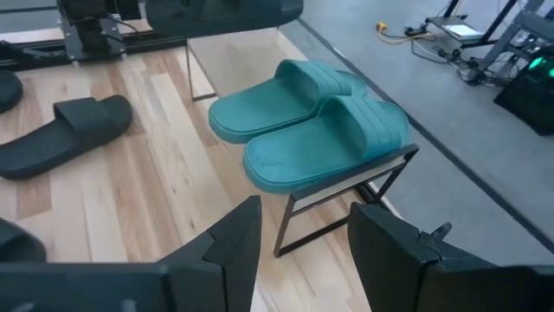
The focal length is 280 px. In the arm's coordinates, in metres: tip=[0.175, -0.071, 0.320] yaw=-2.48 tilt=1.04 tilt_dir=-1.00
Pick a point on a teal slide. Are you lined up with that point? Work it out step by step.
Teal slide: at (280, 103)
Going straight down, the gripper lands: below the image
Gap right in the image ≈ 0.018 m
Gap up in the image ≈ 0.265 m
Image right, in the arm's axes = (cos(yaw), sin(yaw)) = (cos(-2.48), sin(-2.48)) = (-0.789, -0.614)
Image up, in the arm's axes = (-sin(yaw), cos(yaw)) = (0.614, -0.789)
Move = gap right * image right + gap up * image up = 0.018 * (-0.789, -0.614) + 0.265 * (0.614, -0.789) = (0.149, -0.220) m
Goal = tip + move = (0.175, -0.071) + (0.149, -0.220) = (0.324, -0.291) m
Distance to move = sqrt(0.149^2 + (-0.220)^2) = 0.266 m
Lined up (within 0.02 m)? 0.266 >= 0.02, so no
